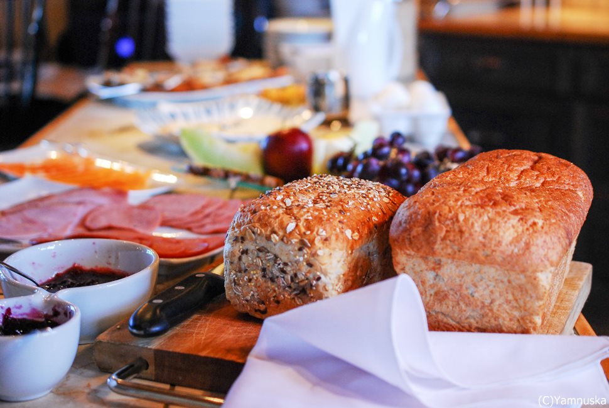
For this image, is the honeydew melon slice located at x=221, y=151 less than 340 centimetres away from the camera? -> Yes
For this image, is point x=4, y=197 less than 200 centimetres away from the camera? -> Yes
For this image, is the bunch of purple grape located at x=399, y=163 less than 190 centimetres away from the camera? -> Yes
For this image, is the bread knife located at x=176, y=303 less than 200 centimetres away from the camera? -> Yes
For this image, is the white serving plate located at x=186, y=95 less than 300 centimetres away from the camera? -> Yes
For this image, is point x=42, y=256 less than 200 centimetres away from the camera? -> Yes
